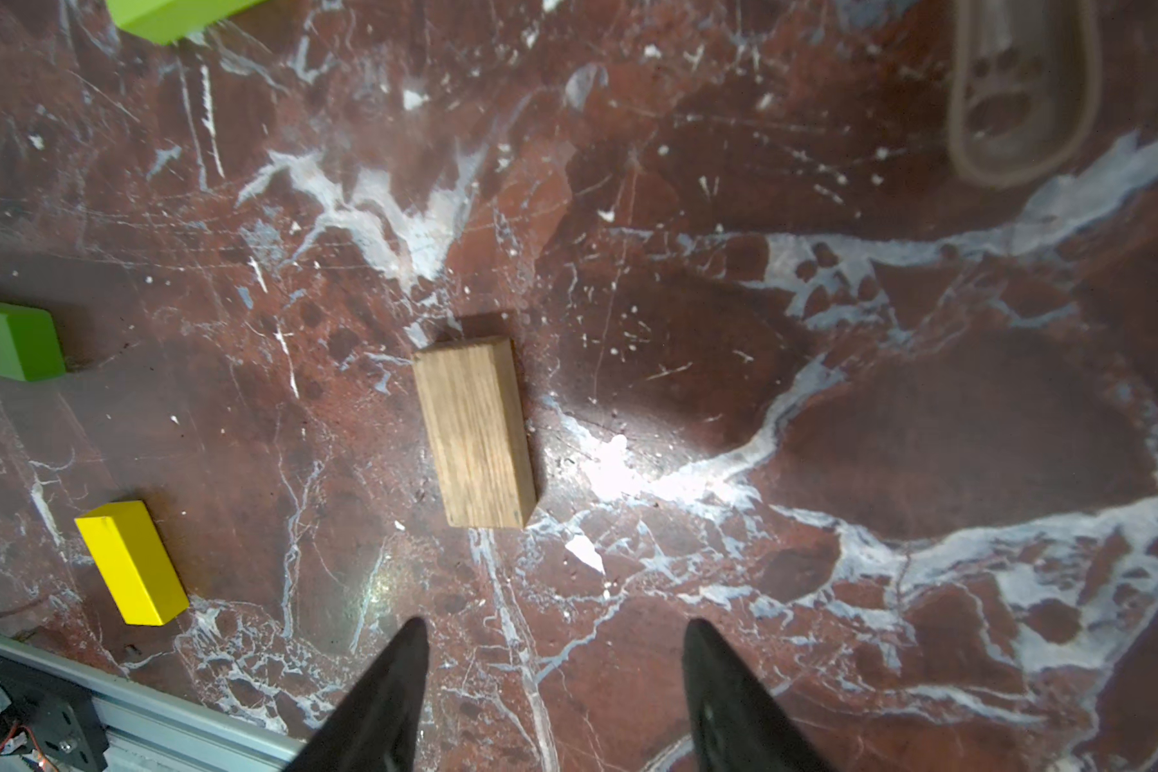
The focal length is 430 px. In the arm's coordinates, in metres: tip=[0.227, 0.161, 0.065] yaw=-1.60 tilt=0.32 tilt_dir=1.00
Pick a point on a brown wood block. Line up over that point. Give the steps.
Brown wood block: pixel (474, 432)
Spot straight below the gripper: (605, 491)
Error right in the image ~ -0.041 m
Error up in the image ~ 0.022 m
Image right, in the arm's axes = (cos(yaw), sin(yaw)) = (cos(-1.60), sin(-1.60)) = (-0.029, -1.000)
Image up, in the arm's axes = (-sin(yaw), cos(yaw)) = (1.000, -0.029)
Move = error right * image right + error up * image up = -0.041 * (-0.029, -1.000) + 0.022 * (1.000, -0.029) = (0.023, 0.040) m
New position = tip + move = (0.227, 0.161) + (0.023, 0.040) = (0.250, 0.201) m
Length of the move = sqrt(0.023**2 + 0.040**2) = 0.046 m
Lined up before the move (within 0.02 m)? 0.046 >= 0.02, so no
